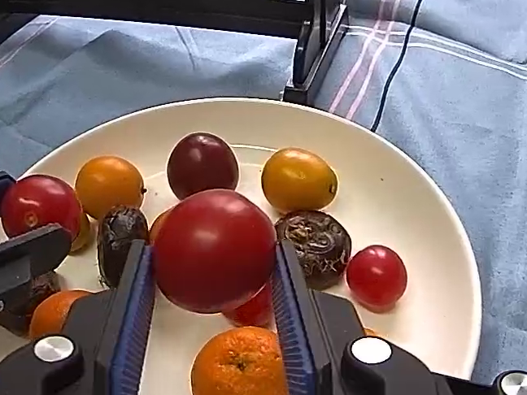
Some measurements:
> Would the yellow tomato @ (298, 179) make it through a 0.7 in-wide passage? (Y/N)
N.
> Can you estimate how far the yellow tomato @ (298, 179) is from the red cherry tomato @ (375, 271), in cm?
Approx. 6.5 cm.
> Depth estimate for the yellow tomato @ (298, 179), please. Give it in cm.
Approx. 26.0 cm.
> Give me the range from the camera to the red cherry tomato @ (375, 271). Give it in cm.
Approx. 21.8 cm.
